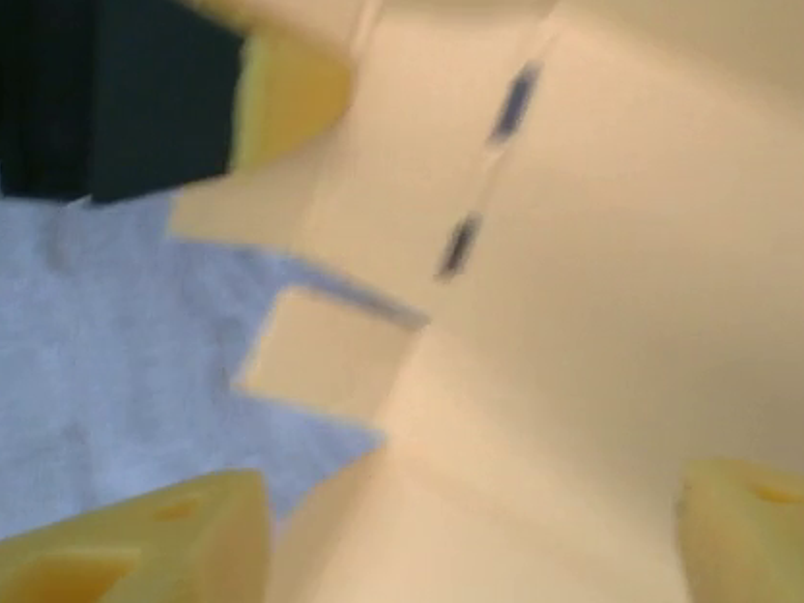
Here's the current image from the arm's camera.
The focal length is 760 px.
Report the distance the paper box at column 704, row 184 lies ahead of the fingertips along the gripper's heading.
7.9 cm
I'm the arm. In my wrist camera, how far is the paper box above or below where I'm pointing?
0.9 cm up
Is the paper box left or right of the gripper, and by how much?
5.1 cm to the right
